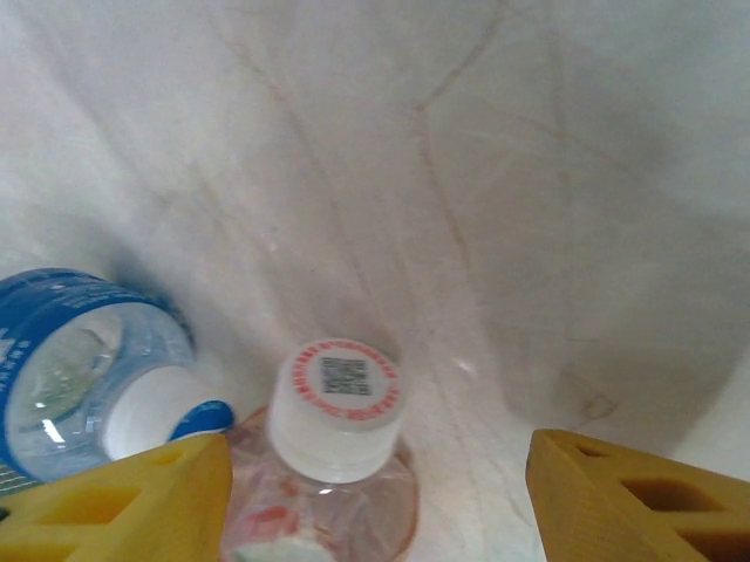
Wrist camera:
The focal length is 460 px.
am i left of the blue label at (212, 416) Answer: Nope.
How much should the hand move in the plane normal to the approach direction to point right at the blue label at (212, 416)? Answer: Left by 1.8 inches; down by 0.8 inches.
